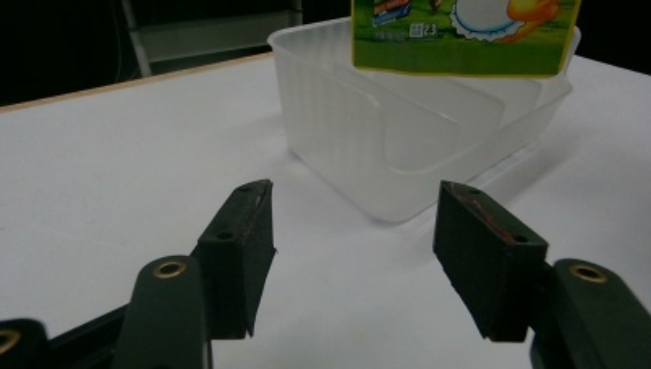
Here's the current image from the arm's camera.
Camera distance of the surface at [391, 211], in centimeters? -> 23 cm.
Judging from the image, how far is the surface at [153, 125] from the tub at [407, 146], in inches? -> 9 in.
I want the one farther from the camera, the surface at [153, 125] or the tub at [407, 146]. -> The surface at [153, 125].
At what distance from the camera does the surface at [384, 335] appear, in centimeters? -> 18 cm.
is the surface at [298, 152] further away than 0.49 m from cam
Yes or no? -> No.
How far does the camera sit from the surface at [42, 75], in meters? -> 1.32 m.
